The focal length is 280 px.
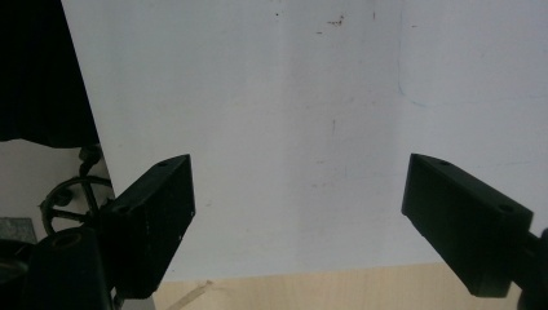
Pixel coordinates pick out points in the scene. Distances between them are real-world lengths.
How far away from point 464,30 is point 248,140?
0.227 metres

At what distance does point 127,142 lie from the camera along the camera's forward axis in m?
0.286

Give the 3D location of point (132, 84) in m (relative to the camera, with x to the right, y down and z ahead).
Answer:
(-0.134, -0.068, 0.266)

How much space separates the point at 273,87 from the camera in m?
0.270

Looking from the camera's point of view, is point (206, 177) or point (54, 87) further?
point (54, 87)

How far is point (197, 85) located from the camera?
26.8 centimetres

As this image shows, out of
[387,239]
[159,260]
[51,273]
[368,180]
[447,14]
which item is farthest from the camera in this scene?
[387,239]

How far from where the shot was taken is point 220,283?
36.2cm

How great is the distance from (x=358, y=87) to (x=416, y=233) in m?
0.191

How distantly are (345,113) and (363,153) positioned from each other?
0.160ft

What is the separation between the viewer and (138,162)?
0.293 m

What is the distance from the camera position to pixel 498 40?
0.260 m

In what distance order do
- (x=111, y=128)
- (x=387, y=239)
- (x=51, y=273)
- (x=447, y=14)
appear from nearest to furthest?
(x=51, y=273), (x=447, y=14), (x=111, y=128), (x=387, y=239)

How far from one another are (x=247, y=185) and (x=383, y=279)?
0.223m

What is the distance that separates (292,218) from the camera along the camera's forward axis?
0.321 metres

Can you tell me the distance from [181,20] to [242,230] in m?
0.226

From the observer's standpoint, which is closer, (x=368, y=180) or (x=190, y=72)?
(x=190, y=72)

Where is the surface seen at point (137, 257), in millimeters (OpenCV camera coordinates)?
(-33, 25, 68)

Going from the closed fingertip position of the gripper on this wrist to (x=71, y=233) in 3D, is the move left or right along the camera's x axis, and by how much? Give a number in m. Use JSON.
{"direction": "left", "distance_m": 0.056}

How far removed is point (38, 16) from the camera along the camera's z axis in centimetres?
31.7

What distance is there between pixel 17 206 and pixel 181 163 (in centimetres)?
132.3

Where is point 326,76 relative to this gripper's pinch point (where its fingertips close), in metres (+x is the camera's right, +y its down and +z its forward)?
(0.042, -0.084, 0.155)

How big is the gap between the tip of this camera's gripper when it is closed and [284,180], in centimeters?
19.3

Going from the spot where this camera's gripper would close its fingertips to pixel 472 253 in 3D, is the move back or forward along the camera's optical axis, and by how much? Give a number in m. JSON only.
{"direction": "back", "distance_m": 0.039}

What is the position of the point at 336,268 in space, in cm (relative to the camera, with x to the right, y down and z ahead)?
(7.9, 13.9, 34.7)

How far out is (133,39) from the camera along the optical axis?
252mm

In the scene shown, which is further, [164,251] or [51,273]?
[164,251]
